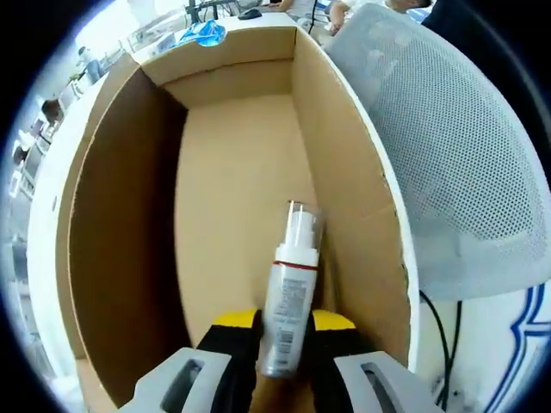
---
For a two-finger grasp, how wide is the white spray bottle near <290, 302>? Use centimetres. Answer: Roughly 2.6 cm.
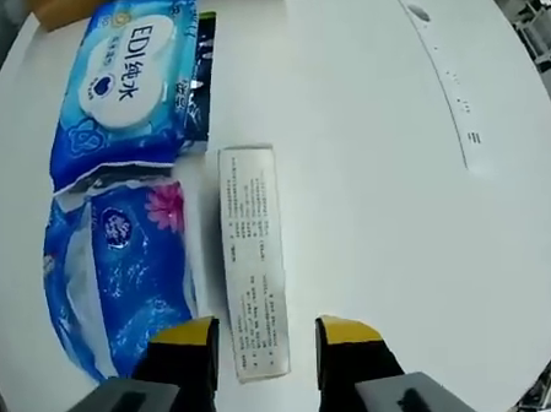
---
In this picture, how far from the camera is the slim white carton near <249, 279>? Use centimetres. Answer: Roughly 11.5 cm.
